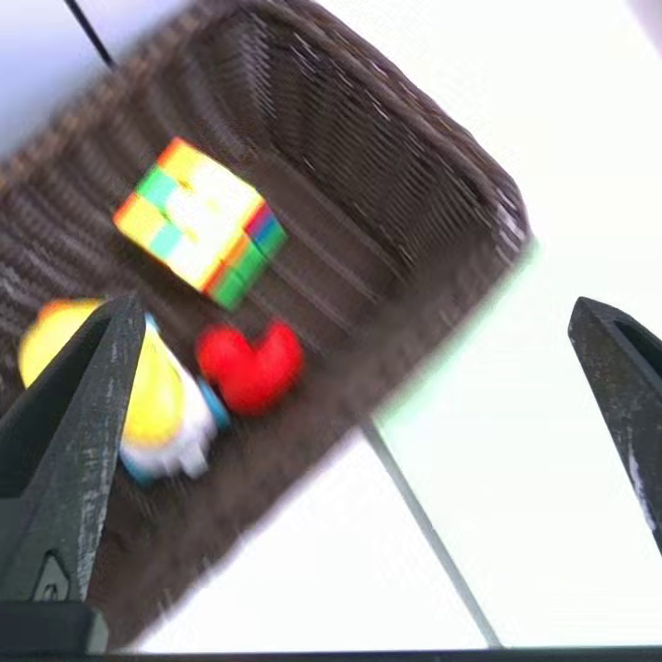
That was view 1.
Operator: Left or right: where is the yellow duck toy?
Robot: left
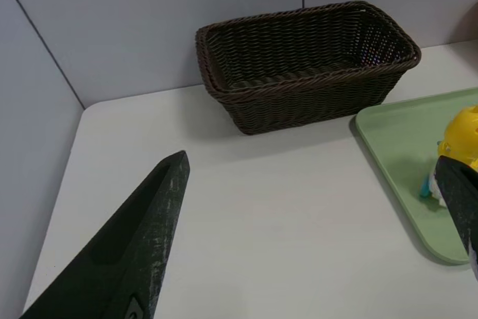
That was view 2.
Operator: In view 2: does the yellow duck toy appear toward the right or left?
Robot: right
